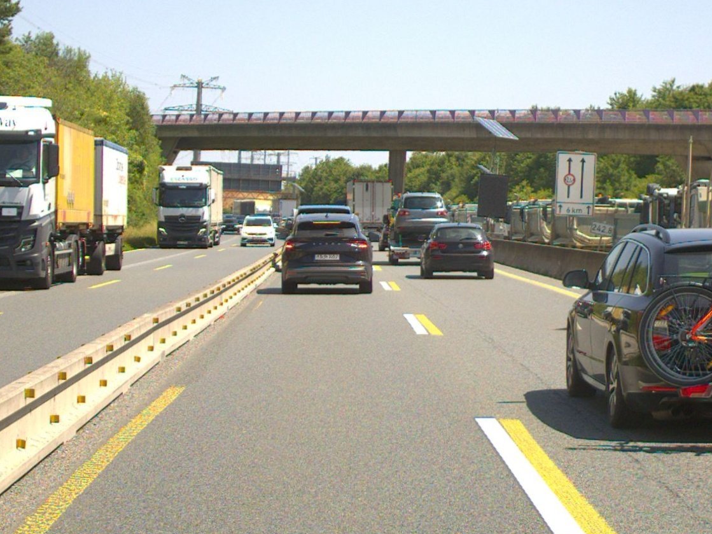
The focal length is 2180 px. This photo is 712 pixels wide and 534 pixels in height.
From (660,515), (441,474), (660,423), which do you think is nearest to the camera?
(660,515)

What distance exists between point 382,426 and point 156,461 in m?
2.66

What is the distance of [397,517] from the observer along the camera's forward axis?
1094cm

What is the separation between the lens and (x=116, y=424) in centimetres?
1554

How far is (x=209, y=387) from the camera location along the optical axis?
62.2 ft

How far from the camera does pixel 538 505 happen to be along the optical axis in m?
11.5

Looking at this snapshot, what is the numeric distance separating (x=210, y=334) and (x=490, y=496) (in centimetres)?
1473

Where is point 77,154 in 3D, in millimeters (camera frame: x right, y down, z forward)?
(-5711, -2284, 44864)

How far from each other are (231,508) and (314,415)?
16.8 feet

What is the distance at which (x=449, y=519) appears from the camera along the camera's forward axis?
10.8m

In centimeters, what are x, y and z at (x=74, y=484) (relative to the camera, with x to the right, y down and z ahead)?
(-156, 120, 1214)

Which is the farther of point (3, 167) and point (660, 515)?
point (3, 167)

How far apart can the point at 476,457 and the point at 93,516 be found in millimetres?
3317

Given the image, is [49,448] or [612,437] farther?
[612,437]

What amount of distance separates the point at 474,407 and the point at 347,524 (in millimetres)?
6452

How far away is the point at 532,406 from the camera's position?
1737 centimetres

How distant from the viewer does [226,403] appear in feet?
57.1

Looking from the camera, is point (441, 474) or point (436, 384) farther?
point (436, 384)

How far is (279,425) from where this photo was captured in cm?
1572

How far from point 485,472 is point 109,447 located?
2.63 m

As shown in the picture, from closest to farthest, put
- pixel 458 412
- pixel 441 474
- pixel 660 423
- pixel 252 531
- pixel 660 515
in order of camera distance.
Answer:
pixel 252 531, pixel 660 515, pixel 441 474, pixel 660 423, pixel 458 412

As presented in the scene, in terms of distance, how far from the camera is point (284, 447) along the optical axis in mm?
14155

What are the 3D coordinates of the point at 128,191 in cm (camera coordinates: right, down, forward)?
(-584, -192, 5601)
